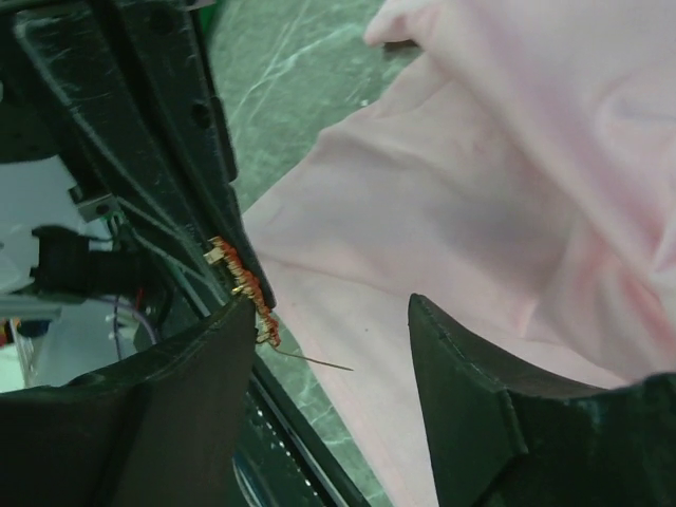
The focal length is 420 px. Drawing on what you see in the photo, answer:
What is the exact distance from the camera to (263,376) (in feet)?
1.315

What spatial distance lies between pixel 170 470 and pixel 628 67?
0.277 m

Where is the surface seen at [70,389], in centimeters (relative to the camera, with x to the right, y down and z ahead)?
(-4.5, 2.2, 6.7)

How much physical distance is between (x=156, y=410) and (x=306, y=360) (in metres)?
0.298

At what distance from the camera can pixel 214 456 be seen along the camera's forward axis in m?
0.102

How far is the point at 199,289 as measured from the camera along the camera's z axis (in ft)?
1.609

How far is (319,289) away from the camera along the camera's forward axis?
1.174 feet

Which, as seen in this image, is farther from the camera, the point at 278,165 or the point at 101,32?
the point at 278,165

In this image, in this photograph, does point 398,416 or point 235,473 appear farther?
point 235,473

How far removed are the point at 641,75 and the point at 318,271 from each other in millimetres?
256

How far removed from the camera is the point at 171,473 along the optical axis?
7.8cm

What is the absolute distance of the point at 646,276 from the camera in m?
0.179

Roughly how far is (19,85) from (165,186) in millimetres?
57

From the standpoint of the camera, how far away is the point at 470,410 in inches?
2.87

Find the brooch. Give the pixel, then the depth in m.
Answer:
(245, 290), 0.151 m

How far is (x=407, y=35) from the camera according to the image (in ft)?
1.008

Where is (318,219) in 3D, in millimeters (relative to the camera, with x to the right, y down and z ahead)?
(-25, -28, 363)

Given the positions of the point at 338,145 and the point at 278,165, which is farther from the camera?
the point at 278,165
